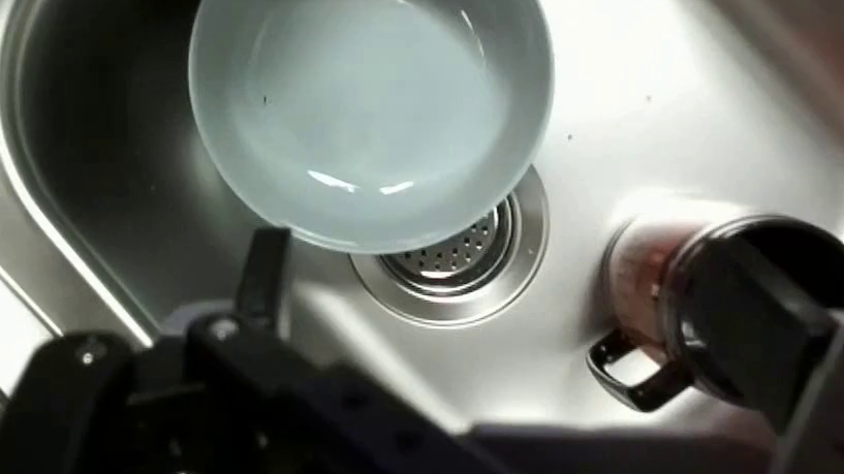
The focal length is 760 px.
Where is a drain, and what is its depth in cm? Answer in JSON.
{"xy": [447, 282], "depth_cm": 44.3}
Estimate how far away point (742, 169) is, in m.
0.435
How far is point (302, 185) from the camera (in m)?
0.425
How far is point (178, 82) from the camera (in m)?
0.433
